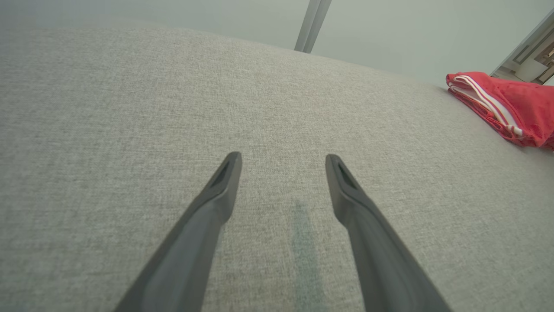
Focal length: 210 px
Input: Which one is closer to the lens, pixel (455, 166) or the garment at pixel (507, 106), in this image? Reply in plain English.
Output: Of the two, pixel (455, 166) and the garment at pixel (507, 106), the one nearest the camera is pixel (455, 166).
Input: What's the distance between pixel (206, 115) and the garment at pixel (507, 106)? Reply in plain English.
Output: The straight-line distance between pixel (206, 115) and the garment at pixel (507, 106) is 43.9 centimetres.
Input: How far into the scene is pixel (325, 99), counting from the camera? Reply in plain English.
Output: Seen from the camera, pixel (325, 99) lies at a depth of 21.1 centimetres.
Input: How far off is pixel (443, 93) from whoever took this picture? Reply in plain English.
Output: From where the picture was taken, pixel (443, 93) is about 36.7 centimetres away.
Input: From the camera, how far is pixel (206, 115)? Reply in plain English.
Output: Measured from the camera, pixel (206, 115) is 14.9 centimetres away.
Input: Can you tell how far pixel (449, 277) is from the camera? Reply in plain English.
Output: Looking through the camera, pixel (449, 277) is about 11.9 centimetres away.
Input: Can you tell how far pixel (378, 26) is from the camera? Reply in plain English.
Output: Pixel (378, 26) sits 63.3 centimetres from the camera.
Input: Could you work out the distance between pixel (455, 166) and pixel (55, 188)? Reply in plain English.
Output: The real-world distance between pixel (455, 166) and pixel (55, 188) is approximately 28.9 centimetres.
